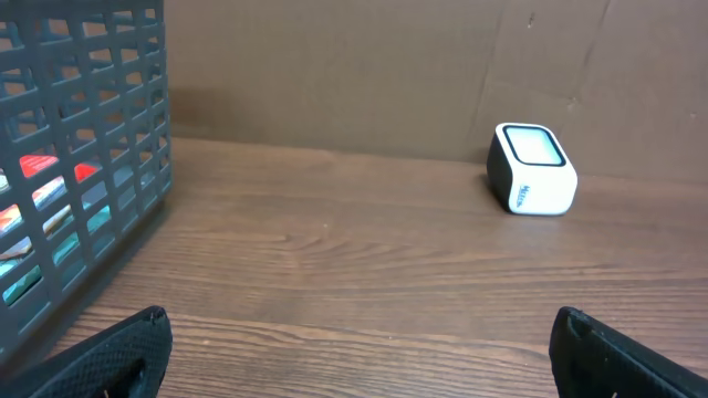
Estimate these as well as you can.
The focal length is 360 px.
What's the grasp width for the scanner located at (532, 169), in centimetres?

11.4 centimetres

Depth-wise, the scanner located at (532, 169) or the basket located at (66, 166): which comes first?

the basket

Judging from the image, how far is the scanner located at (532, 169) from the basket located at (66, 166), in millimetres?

481 millimetres

